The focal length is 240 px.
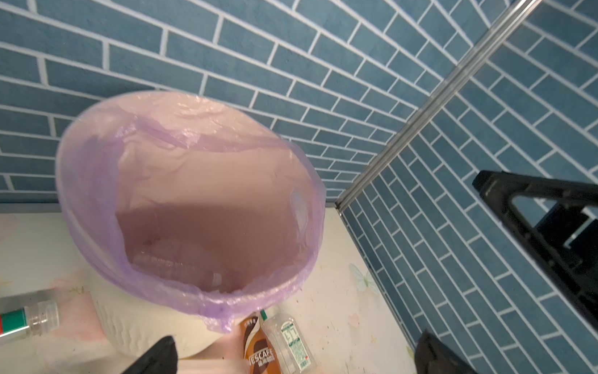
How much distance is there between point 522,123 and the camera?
553 mm

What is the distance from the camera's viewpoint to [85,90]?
345 millimetres

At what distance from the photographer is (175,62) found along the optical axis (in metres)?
0.368

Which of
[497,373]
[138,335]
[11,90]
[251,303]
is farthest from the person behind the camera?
[497,373]

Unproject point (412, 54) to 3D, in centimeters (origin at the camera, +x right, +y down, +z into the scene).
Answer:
(24.2, -26.3, 54.6)

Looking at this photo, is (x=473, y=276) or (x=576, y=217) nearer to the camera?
(x=576, y=217)

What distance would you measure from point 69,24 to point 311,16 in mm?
315

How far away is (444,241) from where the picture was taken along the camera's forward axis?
660 millimetres

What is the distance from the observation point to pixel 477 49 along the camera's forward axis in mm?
607

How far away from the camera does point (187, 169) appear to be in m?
0.394

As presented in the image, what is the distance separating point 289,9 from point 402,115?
44.7cm

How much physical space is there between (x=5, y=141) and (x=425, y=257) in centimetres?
89.8

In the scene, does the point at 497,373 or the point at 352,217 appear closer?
the point at 497,373

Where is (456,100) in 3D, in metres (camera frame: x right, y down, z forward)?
(0.410, -0.206, 0.656)

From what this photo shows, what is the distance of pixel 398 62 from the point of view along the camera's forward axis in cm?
54.8

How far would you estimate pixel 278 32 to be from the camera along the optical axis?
39.7 cm

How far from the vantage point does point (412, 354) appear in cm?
63.6

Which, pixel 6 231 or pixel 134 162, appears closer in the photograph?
pixel 134 162

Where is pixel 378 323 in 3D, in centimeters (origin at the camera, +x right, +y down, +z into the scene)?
(21.5, 34.7, 64.4)

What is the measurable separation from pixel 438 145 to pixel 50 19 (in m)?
0.780

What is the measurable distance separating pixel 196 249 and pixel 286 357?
0.873 ft

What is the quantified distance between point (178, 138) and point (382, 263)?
712mm

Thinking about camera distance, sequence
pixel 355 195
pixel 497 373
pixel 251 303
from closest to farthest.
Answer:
pixel 251 303 < pixel 497 373 < pixel 355 195
